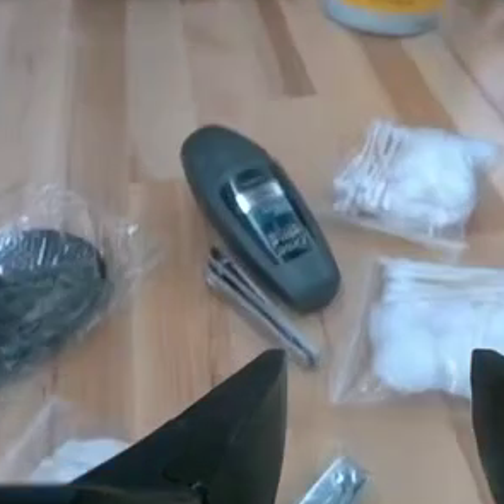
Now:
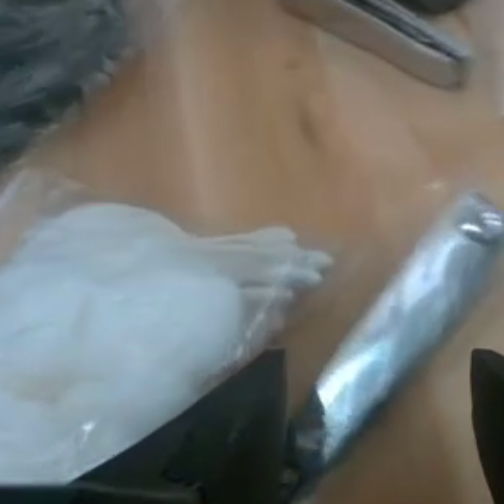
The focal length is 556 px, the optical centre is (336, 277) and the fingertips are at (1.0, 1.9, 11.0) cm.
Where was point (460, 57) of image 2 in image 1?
[312, 355]
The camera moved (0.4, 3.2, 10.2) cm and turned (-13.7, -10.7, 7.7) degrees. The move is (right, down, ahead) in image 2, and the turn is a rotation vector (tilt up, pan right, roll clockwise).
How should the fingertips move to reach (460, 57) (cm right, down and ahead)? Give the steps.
Match in image 1: (312, 355)
Lens distortion: small
With the camera's turn undone = (312, 355) rotated by (13.7, 10.7, -7.7) degrees = (418, 217)
Disparity in y = 217 - 57 = 160 px
Pixels from centre = 217 - 277 = -60 px
Depth = (focal length · move down - pixels from centre · move ahead) / disparity = (556 · 3.2 - (-60) · 10.2) / 160 = (1779.2 - (-612)) / 160 = 2391.2 / 160 = 14.9 cm
Right of the camera = (x - centre x) · depth / focal length = (460 - 336) · 14.9 / 556 = 3.3 cm
Down from the camera = (y - centre y) · depth / focal length = (57 - 277) · 14.9 / 556 = -5.9 cm
From the fingertips = (right, down, depth) - fingertips = (3.3, -5.9, 14.9) - (1.0, 1.9, 11.0) = (2.3, -7.8, 3.9) cm
Would the fingertips close on that exact spot? no
